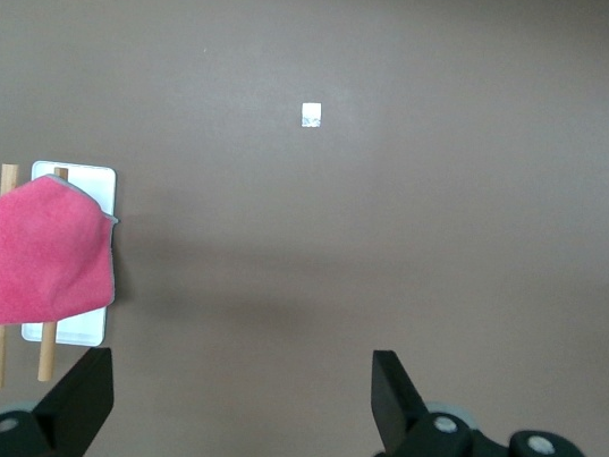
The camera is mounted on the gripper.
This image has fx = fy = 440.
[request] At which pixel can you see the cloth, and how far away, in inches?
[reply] (44, 251), 17.9 inches
